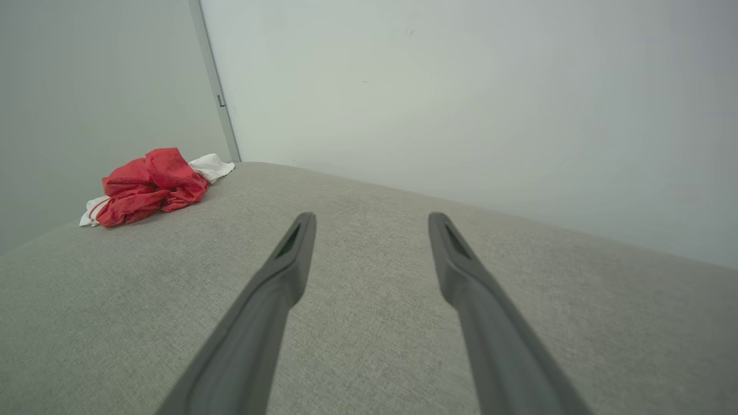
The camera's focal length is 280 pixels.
Query: Compared with the spot at [292, 66], is the spot at [412, 366] closer to the camera?
Result: Yes.
Query: Which is closer to the camera if you compare the spot at [202, 128] and the spot at [406, 23]? Answer in a sentence.
Result: Between the spot at [202, 128] and the spot at [406, 23], the one that comes first in depth is the spot at [406, 23].
Query: distance camera the spot at [278, 223]
Answer in a sentence.
Result: The spot at [278, 223] has a depth from the camera of 38.0 centimeters.
Query: Checking: how far is the spot at [633, 72] from the spot at [505, 109]? Answer in a sentence.
Result: Taking depth into account, the spot at [633, 72] and the spot at [505, 109] are 18.4 centimeters apart.
Query: Could you tell me how far apart the spot at [406, 23] and the spot at [292, 66] really are? Answer in a sentence.
Result: The distance separating the spot at [406, 23] and the spot at [292, 66] is roughly 32.8 centimeters.
Query: Is the separation between the spot at [633, 72] and the camera under 30 centimeters?
Result: No.
